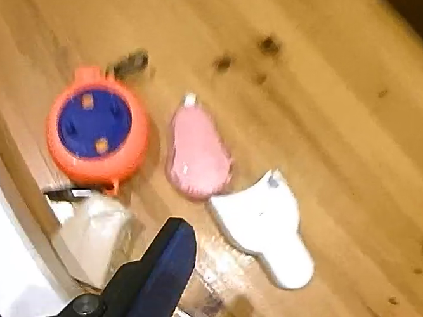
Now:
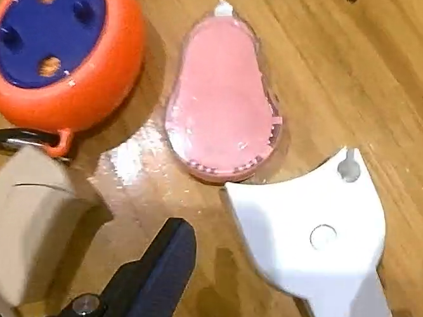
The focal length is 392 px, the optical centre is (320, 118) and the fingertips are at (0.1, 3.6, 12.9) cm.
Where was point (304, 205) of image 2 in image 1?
[253, 203]
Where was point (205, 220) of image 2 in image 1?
[199, 219]
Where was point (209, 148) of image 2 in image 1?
[198, 180]
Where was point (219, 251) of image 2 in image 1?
[210, 236]
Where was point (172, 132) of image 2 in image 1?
[174, 175]
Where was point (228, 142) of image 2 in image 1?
[207, 176]
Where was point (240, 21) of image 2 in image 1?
[200, 104]
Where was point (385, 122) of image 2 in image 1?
[290, 153]
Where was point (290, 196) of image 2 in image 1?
[244, 199]
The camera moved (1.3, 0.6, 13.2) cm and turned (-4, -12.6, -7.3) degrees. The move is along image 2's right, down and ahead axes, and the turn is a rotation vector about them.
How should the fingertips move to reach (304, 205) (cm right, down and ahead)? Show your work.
Same point in image 1: (253, 203)
Lens distortion: too large to triangulate
Estimated depth ≈ 14.1 cm
Right of the camera = (x - centre x) * depth / focal length = (304 - 320) * 14.1 / 392 = -0.6 cm
Down from the camera = (y - centre y) * depth / focal length = (205 - 118) * 14.1 / 392 = 3.1 cm
From the fingertips = (right, down, depth) - fingertips = (-0.6, 3.1, 14.1) - (0.1, 3.6, 12.9) = (-0.7, -0.5, 1.2) cm
If I closed now, would that point be between the fingertips? maybe
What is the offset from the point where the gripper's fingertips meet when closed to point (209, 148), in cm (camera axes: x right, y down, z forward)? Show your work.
Same point in image 1: (198, 180)
Lens distortion: small
With the camera's turn undone = (198, 180) rotated by (4, 12.6, 7.3) degrees = (283, 140)
Shift in x = 283 - 209 = 74 px
Pixels from centre = 283 - 320 = -37 px
Depth = (focal length * move right - pixels from centre * move ahead) / shift = (392 * 1.3 - (-37) * 13.2) / 74 = (509.6 - (-488.4)) / 74 = 998 / 74 = 13.5 cm
Right of the camera = (x - centre x) * depth / focal length = (209 - 320) * 13.5 / 392 = -3.8 cm
Down from the camera = (y - centre y) * depth / focal length = (148 - 118) * 13.5 / 392 = 1.0 cm
From the fingertips = (right, down, depth) - fingertips = (-3.8, 1.0, 13.5) - (0.1, 3.6, 12.9) = (-3.9, -2.6, 0.6) cm
If I closed now, would that point be between the fingertips? no
